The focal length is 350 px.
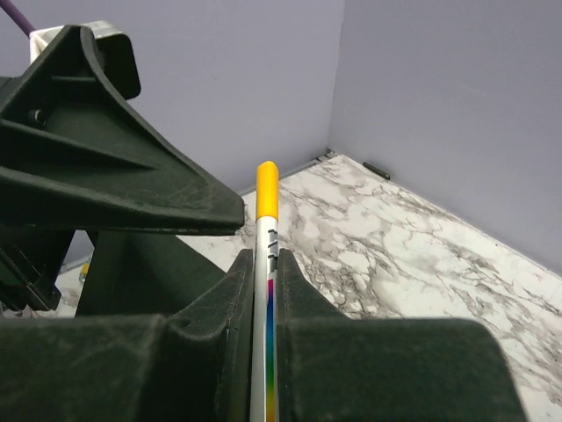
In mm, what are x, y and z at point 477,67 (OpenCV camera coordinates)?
(323, -242, 568)

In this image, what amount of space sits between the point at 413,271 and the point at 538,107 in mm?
318

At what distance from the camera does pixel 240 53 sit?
0.610 metres

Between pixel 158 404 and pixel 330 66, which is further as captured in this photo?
pixel 330 66

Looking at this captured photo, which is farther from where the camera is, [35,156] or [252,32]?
[252,32]

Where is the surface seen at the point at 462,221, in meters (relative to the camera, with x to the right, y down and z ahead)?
(0.360, 0.018, 0.690)

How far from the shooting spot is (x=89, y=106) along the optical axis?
0.446ft

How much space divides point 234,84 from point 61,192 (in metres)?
0.589

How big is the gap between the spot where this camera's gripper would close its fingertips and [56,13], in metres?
0.465

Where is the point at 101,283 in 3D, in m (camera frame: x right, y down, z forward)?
(-0.086, 0.033, 0.161)

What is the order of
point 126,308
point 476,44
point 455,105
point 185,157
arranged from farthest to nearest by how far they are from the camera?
1. point 455,105
2. point 476,44
3. point 126,308
4. point 185,157

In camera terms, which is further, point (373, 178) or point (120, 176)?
point (373, 178)

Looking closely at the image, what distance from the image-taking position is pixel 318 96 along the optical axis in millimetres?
799

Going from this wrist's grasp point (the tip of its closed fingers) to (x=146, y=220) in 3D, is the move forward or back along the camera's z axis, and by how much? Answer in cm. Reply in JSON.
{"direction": "back", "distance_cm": 4.3}

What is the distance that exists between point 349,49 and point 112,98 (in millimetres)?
719

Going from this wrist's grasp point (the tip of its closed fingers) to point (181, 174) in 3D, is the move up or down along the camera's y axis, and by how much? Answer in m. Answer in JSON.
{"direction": "up", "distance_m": 0.033}

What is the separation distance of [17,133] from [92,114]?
0.033 meters

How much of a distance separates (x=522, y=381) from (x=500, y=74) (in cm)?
45.3

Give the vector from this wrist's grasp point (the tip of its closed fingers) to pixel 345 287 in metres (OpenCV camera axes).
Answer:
(0.105, 0.099, 0.400)

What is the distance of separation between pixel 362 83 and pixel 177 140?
41.8cm

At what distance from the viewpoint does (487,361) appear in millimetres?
34

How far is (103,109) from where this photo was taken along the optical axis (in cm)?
13.5

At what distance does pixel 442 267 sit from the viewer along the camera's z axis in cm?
59.1

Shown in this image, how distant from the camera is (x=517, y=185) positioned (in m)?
0.594

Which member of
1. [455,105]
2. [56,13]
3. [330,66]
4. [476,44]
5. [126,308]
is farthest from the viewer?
[330,66]

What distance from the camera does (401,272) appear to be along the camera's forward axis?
1.898 ft

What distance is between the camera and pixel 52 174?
111mm
